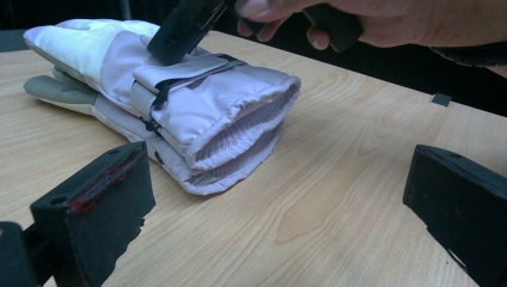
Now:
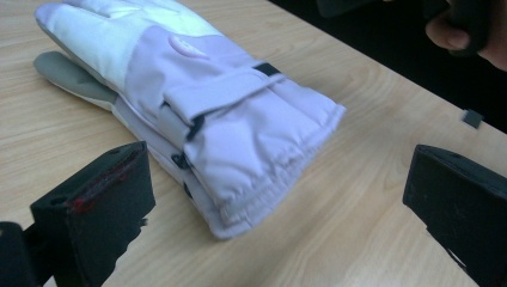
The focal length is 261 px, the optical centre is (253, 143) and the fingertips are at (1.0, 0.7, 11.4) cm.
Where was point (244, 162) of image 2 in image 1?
[204, 111]
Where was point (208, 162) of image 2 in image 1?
[171, 115]
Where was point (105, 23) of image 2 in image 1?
[85, 33]
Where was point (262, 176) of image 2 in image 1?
[220, 117]
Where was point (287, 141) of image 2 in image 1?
[242, 94]
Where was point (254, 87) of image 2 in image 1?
[214, 67]
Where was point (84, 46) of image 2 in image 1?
[65, 50]
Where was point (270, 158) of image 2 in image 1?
[228, 106]
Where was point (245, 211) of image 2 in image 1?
[210, 158]
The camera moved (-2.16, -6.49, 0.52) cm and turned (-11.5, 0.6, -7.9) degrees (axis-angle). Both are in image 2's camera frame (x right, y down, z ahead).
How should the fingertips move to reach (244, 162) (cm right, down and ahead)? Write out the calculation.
Same point in image 1: (204, 111)
Lens distortion: small
Without the rotation = (204, 111) rotated by (11.5, -0.6, 7.9) degrees = (208, 49)
Disparity in y = 49 - 162 = -113 px
Pixels from centre = 49 - 143 = -94 px
Depth = (focal length * move down - pixels from centre * move ahead) / disparity = (261 * (-6.49) - (-94) * 0.52) / (-113) = (-1693.89 - (-48.88)) / (-113) = -1645.01 / (-113) = 14.6 cm
Right of the camera = (x - centre x) * depth / focal length = (244 - 253) * 14.6 / 261 = -0.5 cm
Down from the camera = (y - centre y) * depth / focal length = (162 - 143) * 14.6 / 261 = 1.1 cm
Offset = (right, down, depth) - fingertips = (-0.5, 1.1, 14.6) - (1.0, 0.7, 11.4) = (-1.5, 0.4, 3.2) cm
If I closed now, would that point be between the fingertips? no
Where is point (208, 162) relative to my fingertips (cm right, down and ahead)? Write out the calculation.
Same point in image 1: (171, 115)
Lens distortion: small
Without the rotation = (171, 115) rotated by (11.5, -0.6, 7.9) degrees = (173, 48)
Disparity in y = 48 - 162 = -114 px
Pixels from centre = 48 - 143 = -95 px
Depth = (focal length * move down - pixels from centre * move ahead) / disparity = (261 * (-6.49) - (-95) * 0.52) / (-114) = (-1693.89 - (-49.4)) / (-114) = -1644.49 / (-114) = 14.4 cm
Right of the camera = (x - centre x) * depth / focal length = (208 - 253) * 14.4 / 261 = -2.5 cm
Down from the camera = (y - centre y) * depth / focal length = (162 - 143) * 14.4 / 261 = 1.0 cm
Offset = (right, down, depth) - fingertips = (-2.5, 1.0, 14.4) - (1.0, 0.7, 11.4) = (-3.5, 0.3, 3.0) cm
If I closed now, would that point be between the fingertips? no
